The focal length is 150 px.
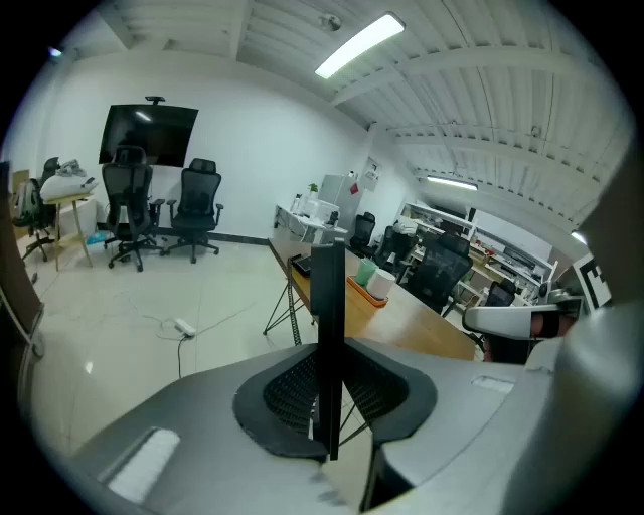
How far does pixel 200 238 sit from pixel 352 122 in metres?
3.002

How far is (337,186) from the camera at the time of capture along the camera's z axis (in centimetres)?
206.9

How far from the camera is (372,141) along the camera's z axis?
2.240 meters

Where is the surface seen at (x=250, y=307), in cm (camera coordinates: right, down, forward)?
(-62.0, 39.3, 115.9)

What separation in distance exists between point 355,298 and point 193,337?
101.9 centimetres

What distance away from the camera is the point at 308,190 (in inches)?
91.94

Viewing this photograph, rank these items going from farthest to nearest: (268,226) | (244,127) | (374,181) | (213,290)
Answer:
(374,181) > (268,226) > (244,127) > (213,290)

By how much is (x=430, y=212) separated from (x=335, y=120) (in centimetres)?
291.2

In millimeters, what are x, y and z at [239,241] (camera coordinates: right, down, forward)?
(-1311, -283, 2165)

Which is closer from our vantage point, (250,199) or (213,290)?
(213,290)

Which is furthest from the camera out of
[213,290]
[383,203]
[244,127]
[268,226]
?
[383,203]

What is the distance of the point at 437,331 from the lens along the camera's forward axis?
44.6 centimetres

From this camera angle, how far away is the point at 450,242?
4.017ft

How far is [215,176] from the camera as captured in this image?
146.7 centimetres

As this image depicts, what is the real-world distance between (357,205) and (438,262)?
59.36 inches

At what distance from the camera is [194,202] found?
1428 mm

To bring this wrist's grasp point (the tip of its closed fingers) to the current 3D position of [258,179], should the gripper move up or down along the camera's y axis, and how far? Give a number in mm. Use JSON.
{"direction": "up", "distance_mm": 1196}

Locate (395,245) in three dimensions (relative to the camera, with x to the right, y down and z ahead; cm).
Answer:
(102.1, -20.4, 205.7)

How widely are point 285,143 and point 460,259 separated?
8.398ft

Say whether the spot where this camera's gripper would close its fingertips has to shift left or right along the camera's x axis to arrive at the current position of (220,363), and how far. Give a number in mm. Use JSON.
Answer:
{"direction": "left", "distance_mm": 602}

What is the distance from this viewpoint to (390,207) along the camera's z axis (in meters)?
3.300

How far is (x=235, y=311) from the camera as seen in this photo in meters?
1.058

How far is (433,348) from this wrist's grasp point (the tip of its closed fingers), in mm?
452

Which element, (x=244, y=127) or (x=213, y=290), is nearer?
(x=213, y=290)

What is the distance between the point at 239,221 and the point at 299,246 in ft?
5.747

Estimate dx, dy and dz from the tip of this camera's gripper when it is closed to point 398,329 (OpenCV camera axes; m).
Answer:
(0.216, 0.156, 0.299)
